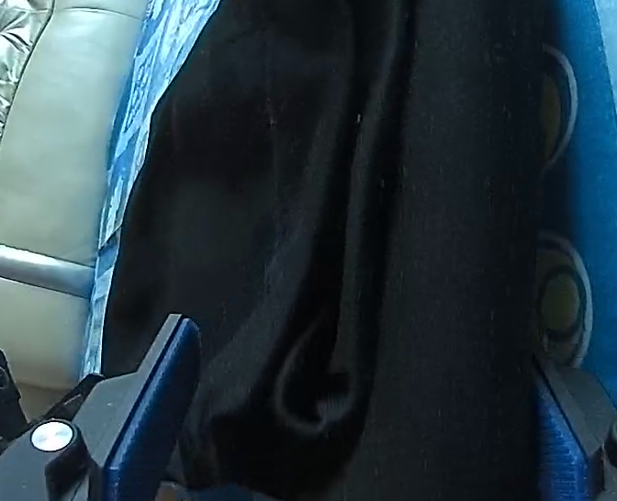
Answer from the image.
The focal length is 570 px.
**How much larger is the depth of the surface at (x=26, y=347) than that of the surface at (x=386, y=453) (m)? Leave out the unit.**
0.938

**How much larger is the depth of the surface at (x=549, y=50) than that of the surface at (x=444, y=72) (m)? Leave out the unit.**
0.021

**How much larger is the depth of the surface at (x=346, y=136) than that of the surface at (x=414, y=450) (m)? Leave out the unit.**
0.024

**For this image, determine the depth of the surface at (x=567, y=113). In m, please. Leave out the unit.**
0.114

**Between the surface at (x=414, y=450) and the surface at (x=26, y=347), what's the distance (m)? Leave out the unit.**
1.128

